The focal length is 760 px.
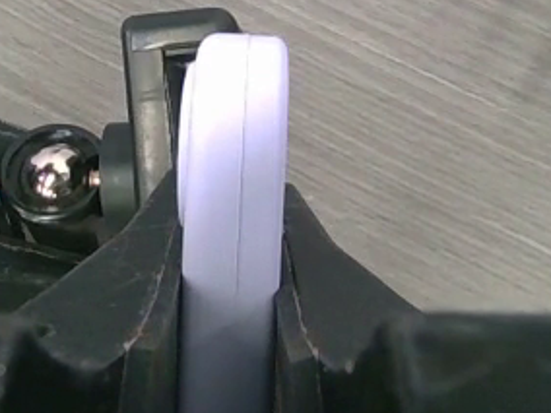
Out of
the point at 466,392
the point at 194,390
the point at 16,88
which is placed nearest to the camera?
the point at 466,392

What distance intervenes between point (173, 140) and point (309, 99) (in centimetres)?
21.1

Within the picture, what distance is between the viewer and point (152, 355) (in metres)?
0.073

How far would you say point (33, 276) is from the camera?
168 millimetres

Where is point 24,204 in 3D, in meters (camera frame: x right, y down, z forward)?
(-0.058, -0.001, 0.173)

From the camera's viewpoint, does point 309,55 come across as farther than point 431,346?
Yes

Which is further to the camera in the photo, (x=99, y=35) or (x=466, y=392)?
(x=99, y=35)

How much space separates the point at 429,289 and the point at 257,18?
0.502 feet

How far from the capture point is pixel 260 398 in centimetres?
9.5

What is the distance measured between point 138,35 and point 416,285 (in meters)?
0.219

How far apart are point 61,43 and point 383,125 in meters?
0.166

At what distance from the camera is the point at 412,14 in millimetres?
369

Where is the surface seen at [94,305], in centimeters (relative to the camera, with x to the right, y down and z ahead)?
(-2.0, 1.1, 8.5)

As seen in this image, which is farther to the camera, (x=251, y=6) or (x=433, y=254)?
(x=251, y=6)

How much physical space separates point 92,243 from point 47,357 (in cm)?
14.2

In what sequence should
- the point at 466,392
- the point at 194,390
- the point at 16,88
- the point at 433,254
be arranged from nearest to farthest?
the point at 466,392 → the point at 194,390 → the point at 433,254 → the point at 16,88

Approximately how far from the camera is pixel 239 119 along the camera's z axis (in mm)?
96

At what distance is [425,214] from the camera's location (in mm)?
350

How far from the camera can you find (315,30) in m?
0.369

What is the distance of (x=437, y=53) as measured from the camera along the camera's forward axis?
0.364 meters

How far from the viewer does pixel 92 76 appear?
370 mm

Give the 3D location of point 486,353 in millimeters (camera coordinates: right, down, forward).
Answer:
(9, 6, 34)

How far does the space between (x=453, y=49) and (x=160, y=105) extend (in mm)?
240
